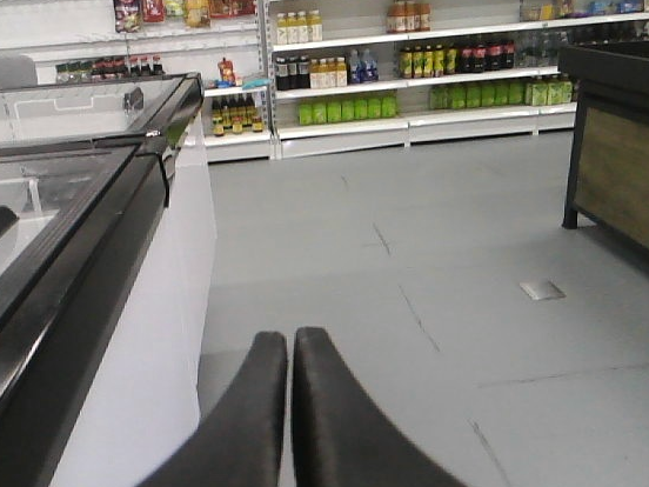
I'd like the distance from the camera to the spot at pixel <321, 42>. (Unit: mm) Approximately 3753 millimetres
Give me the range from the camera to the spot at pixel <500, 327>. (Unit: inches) Approximately 75.2 inches
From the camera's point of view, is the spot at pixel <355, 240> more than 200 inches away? No
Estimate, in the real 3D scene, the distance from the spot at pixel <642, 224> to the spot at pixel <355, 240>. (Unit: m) Approximately 1.087 metres
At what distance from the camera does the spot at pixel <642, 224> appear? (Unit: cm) Approximately 211.8 centimetres
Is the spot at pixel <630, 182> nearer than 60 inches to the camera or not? No
